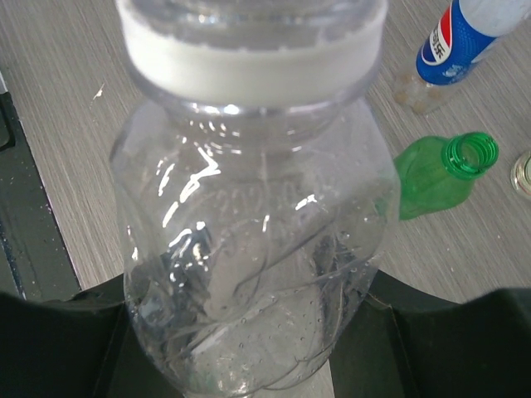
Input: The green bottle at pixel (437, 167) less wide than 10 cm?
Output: yes
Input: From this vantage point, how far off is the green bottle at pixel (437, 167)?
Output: 22.9 cm
